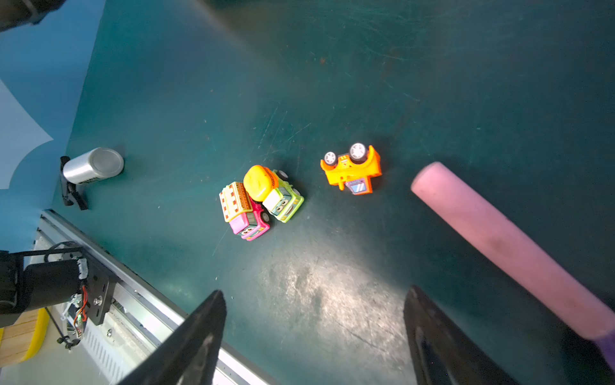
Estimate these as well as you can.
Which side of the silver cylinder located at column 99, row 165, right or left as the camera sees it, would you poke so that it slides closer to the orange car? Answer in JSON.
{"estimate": "left"}
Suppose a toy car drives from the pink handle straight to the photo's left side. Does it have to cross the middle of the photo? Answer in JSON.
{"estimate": "yes"}
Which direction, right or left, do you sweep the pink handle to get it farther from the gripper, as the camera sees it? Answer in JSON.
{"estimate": "right"}
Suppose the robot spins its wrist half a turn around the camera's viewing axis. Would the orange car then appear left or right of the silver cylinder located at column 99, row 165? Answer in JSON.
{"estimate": "left"}
